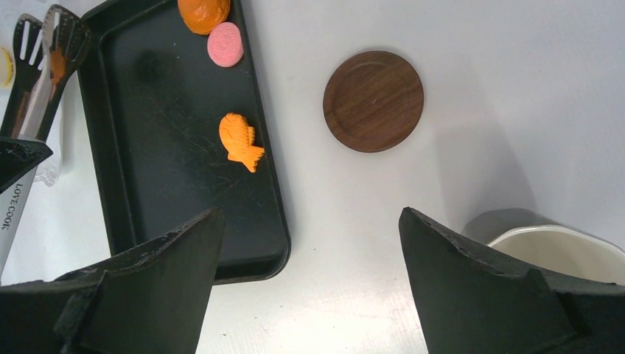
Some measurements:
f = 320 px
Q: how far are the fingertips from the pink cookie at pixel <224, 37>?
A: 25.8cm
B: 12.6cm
A

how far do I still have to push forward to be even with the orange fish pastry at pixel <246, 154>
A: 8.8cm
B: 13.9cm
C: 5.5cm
B

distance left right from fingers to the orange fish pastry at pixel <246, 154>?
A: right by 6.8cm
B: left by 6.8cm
B

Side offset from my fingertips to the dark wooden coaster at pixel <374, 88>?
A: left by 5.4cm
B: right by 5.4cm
B

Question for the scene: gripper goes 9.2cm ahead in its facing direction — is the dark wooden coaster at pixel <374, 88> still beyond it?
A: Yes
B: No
A

